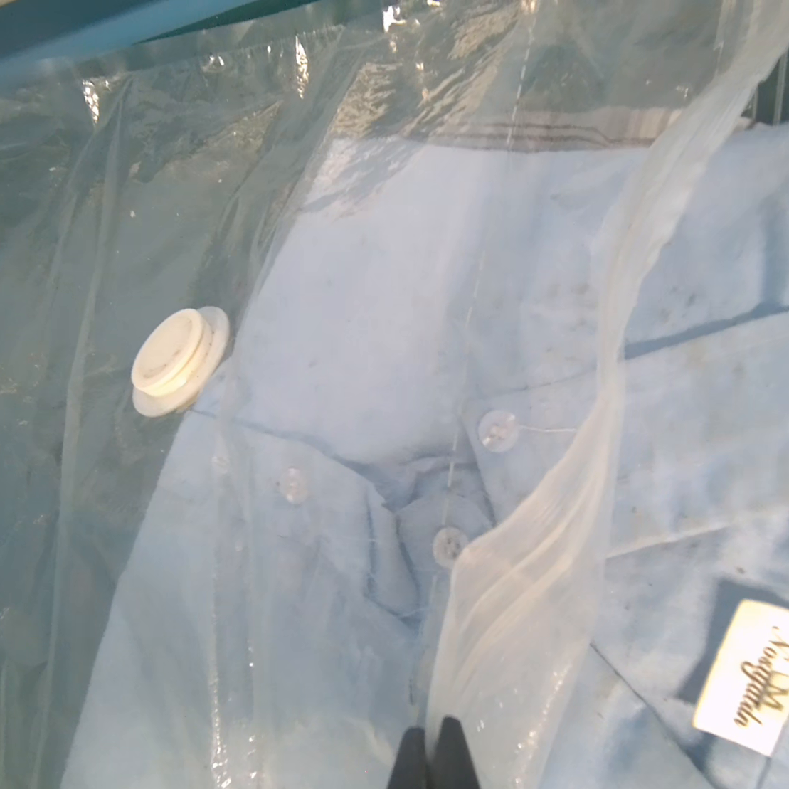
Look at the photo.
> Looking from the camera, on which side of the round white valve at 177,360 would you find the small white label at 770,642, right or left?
Right
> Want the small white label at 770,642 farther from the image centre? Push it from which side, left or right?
Left
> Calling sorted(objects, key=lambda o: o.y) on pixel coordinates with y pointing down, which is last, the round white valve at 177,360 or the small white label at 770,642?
The small white label
